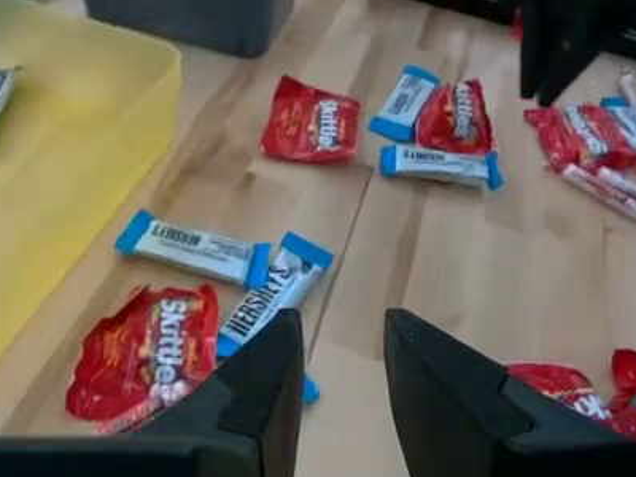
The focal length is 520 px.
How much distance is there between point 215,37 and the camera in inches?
17.76

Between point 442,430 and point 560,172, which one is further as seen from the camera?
point 560,172

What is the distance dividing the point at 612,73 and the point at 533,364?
375 mm

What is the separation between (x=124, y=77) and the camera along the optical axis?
367 mm

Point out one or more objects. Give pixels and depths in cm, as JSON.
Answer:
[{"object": "red packet", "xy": [155, 349], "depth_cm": 27.1}, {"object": "bar", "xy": [264, 302], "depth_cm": 29.9}]

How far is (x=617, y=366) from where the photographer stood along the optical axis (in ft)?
1.015

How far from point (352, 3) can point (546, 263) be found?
34.9 cm

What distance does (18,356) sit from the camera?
26.7 centimetres

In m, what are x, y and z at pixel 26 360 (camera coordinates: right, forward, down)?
(-0.155, 0.266, 0.065)

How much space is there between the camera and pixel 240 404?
0.065 metres

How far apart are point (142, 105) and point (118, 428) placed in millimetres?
187

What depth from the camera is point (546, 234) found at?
0.378 metres

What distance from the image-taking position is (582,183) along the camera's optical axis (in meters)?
0.411

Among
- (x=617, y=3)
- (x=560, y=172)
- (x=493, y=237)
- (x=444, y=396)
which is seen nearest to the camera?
(x=444, y=396)

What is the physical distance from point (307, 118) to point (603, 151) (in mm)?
245

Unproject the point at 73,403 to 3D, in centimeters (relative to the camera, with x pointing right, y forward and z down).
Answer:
(-12.2, 25.0, 8.2)

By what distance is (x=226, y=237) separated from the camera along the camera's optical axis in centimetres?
33.5

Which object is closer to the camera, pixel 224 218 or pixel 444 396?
pixel 444 396
